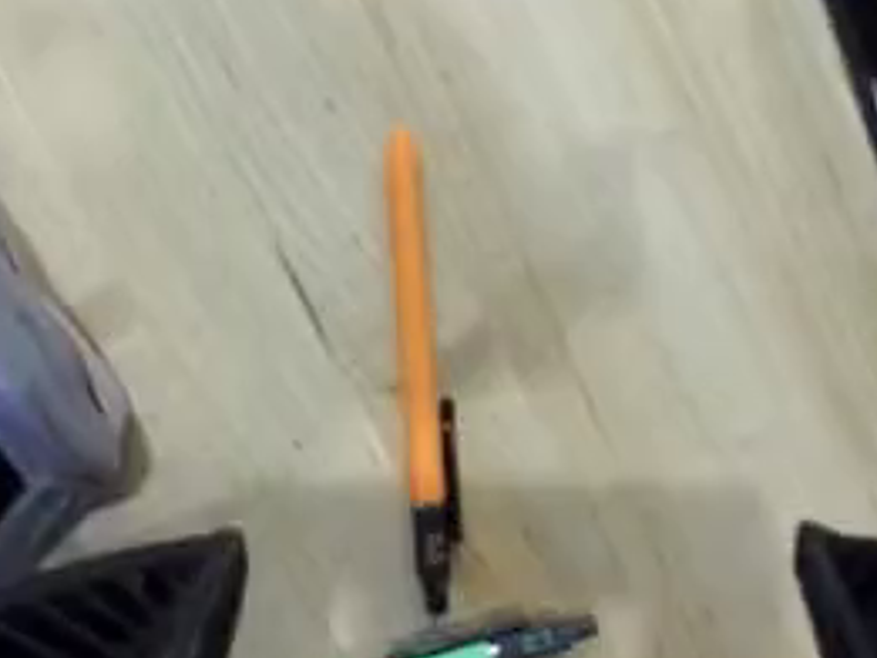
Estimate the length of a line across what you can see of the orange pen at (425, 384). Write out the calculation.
True size ≈ 14.5 cm
Edge pixels: (410, 135), (439, 617)
Size in pixels = √((439 - 410)² + (617 - 135)²) = 483 px
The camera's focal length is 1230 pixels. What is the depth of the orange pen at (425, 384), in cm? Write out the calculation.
Distance = focal length × true size / size in pixels = 1230 × 14.5 / 483 = 36.9 cm
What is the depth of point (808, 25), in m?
0.398
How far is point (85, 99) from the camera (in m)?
0.356
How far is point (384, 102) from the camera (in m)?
0.372
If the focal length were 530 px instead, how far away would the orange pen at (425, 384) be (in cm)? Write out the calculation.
Distance = focal length × true size / size in pixels = 530 × 14.5 / 483 = 15.9 cm
